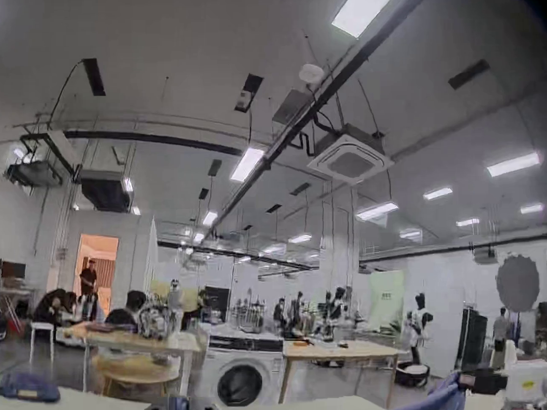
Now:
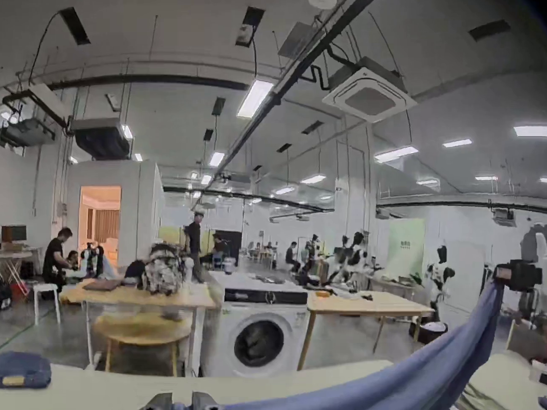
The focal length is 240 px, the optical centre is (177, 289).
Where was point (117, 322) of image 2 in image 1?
[111, 362]
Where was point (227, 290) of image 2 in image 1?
[211, 337]
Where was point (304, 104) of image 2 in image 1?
[294, 167]
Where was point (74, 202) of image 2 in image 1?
[73, 248]
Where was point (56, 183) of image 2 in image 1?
[58, 227]
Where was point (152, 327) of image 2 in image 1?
[144, 369]
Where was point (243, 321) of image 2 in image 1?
[225, 365]
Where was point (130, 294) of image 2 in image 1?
[125, 337]
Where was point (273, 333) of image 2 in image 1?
[253, 378]
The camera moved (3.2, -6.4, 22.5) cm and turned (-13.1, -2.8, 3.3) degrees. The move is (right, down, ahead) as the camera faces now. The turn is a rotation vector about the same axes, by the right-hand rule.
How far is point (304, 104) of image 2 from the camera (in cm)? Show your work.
In image 1: (294, 167)
Lens distortion: too large to triangulate
Estimated depth: about 466.2 cm
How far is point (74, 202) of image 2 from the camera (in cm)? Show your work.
In image 1: (73, 248)
Lens distortion: too large to triangulate
Estimated depth: about 576.2 cm
